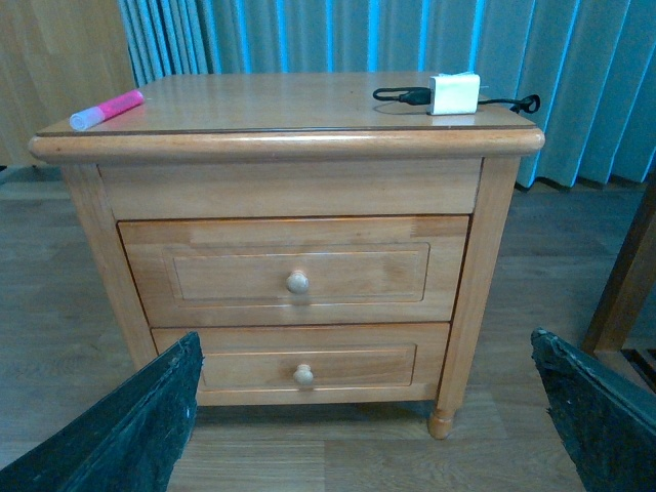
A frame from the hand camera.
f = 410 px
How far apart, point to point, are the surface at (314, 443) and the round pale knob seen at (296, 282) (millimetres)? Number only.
335
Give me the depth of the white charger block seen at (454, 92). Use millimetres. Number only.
413
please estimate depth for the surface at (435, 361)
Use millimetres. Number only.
540
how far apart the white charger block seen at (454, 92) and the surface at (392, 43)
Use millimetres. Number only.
1106
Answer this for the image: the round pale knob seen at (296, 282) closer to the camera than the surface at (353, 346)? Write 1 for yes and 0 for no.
1
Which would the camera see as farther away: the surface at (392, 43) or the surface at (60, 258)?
surface at (392, 43)
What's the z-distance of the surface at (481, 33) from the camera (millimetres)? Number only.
1388
